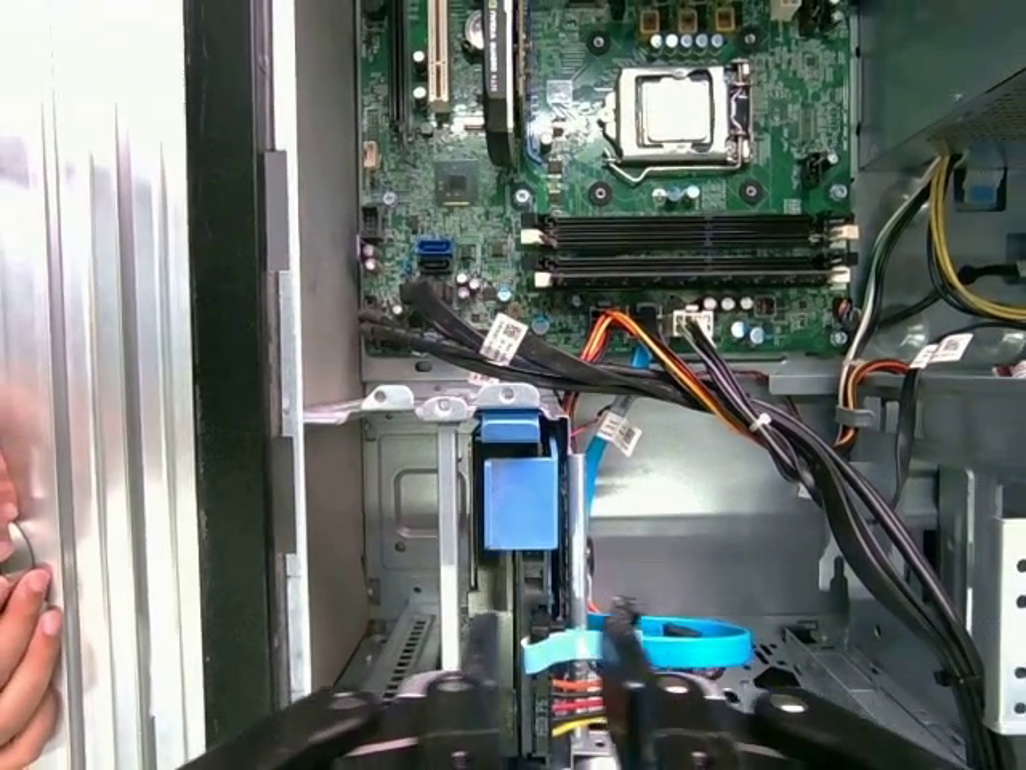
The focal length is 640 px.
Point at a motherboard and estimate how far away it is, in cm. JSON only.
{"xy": [574, 159], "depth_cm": 31.5}
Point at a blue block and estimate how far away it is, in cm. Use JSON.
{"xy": [521, 488], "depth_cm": 18.0}
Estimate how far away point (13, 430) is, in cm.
34.5
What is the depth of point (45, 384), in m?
0.343
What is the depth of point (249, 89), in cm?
16.1
